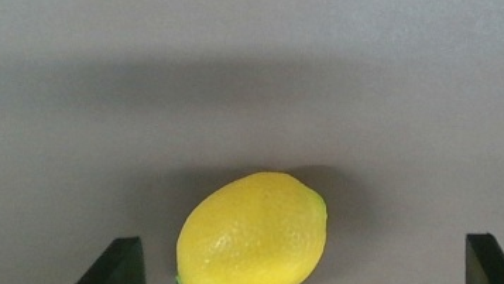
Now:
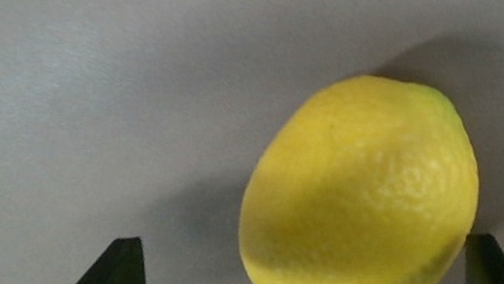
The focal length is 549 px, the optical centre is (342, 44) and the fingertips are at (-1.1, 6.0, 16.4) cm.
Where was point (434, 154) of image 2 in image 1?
[310, 230]
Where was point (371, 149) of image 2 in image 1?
[283, 217]
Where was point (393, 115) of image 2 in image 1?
[298, 203]
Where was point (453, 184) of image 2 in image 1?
[313, 248]
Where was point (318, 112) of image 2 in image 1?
[259, 186]
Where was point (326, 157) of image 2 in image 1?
[258, 212]
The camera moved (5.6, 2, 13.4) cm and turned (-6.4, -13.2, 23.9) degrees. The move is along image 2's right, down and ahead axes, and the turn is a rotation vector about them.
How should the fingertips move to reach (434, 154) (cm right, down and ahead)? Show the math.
In image 1: (310, 230)
Lens distortion: small
Without the rotation = (310, 230) rotated by (6.4, 13.2, -23.9) degrees = (499, 140)
Shift in x = 499 - 434 = 65 px
Pixels from centre = 499 - 342 = 157 px
Depth = (focal length * move right - pixels from centre * move ahead) / shift = (549 * 5.6 - 157 * 13.4) / 65 = (3074.4 - 2103.8) / 65 = 970.6 / 65 = 14.9 cm
Right of the camera = (x - centre x) * depth / focal length = (434 - 342) * 14.9 / 549 = 2.5 cm
Down from the camera = (y - centre y) * depth / focal length = (154 - 44) * 14.9 / 549 = 3.0 cm
From the fingertips = (right, down, depth) - fingertips = (2.5, 3.0, 14.9) - (-1.1, 6.0, 16.4) = (3.6, -3.0, -1.5) cm
Would closing now pinch that exact spot? no
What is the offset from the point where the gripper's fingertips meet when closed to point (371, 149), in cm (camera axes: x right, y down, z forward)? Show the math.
In image 1: (283, 217)
Lens distortion: small
Without the rotation = (283, 217) rotated by (6.4, 13.2, -23.9) degrees = (468, 138)
Shift in x = 468 - 371 = 97 px
Pixels from centre = 468 - 342 = 126 px
Depth = (focal length * move right - pixels from centre * move ahead) / shift = (549 * 5.6 - 126 * 13.4) / 97 = (3074.4 - 1688.4) / 97 = 1386 / 97 = 14.3 cm
Right of the camera = (x - centre x) * depth / focal length = (371 - 342) * 14.3 / 549 = 0.8 cm
Down from the camera = (y - centre y) * depth / focal length = (149 - 44) * 14.3 / 549 = 2.7 cm
From the fingertips = (right, down, depth) - fingertips = (0.8, 2.7, 14.3) - (-1.1, 6.0, 16.4) = (1.9, -3.3, -2.1) cm
Would closing now pinch that exact spot? no
